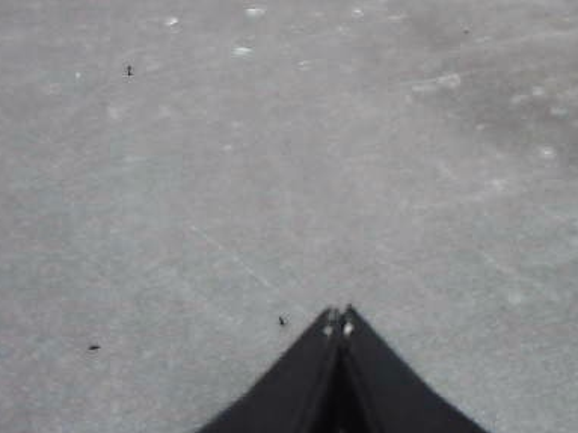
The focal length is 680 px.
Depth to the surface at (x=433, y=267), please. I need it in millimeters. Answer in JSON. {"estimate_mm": 293}
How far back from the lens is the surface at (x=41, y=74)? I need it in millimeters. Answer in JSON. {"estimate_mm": 472}
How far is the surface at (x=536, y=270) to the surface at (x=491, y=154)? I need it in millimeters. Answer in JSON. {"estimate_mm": 89}
